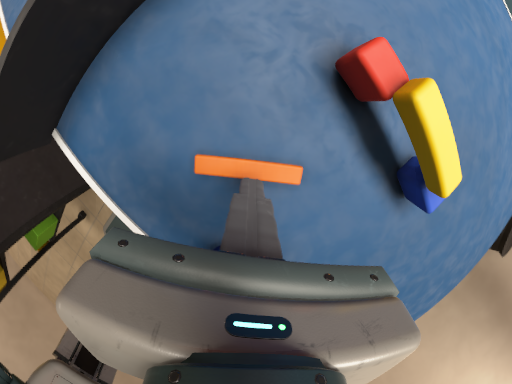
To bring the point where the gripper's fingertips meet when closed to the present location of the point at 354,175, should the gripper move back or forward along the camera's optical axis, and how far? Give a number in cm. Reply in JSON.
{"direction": "forward", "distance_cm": 2.3}

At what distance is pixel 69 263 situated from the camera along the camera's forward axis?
130.3 cm

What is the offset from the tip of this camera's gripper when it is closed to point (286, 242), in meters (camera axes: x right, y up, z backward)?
(0.046, -0.070, -0.056)

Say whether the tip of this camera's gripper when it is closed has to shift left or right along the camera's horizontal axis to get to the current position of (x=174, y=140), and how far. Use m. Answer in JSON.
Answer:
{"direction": "left", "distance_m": 0.085}

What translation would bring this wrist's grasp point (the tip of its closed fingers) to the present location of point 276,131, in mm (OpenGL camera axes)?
(27, 62, -2)

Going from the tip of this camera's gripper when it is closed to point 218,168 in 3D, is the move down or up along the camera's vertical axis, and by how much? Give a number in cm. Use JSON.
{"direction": "up", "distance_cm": 2.3}

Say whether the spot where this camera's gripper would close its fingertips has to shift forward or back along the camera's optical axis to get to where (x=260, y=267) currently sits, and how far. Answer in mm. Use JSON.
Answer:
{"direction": "back", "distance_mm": 135}

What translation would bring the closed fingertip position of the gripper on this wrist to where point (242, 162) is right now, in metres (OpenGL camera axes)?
(-0.009, 0.029, -0.006)

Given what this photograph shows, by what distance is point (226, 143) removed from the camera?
21.4 centimetres

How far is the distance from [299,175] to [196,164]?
0.113m

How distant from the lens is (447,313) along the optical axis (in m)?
1.005

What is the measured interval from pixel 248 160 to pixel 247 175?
0.054 feet

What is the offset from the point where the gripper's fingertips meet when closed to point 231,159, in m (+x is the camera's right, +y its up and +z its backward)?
(-0.020, 0.032, -0.005)

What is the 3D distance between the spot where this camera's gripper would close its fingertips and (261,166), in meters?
0.028

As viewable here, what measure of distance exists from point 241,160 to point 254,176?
0.074 ft

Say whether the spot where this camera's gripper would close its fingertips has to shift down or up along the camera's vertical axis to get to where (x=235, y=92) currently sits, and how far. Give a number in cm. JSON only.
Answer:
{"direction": "up", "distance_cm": 10.0}

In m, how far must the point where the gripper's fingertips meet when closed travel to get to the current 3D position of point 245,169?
0.024

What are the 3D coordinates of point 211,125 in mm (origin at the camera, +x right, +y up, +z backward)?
(-47, 71, -205)

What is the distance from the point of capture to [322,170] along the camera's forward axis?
0.228 m

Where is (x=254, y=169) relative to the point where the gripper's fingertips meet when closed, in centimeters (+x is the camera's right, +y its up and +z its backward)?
(0.4, 2.1, -0.9)
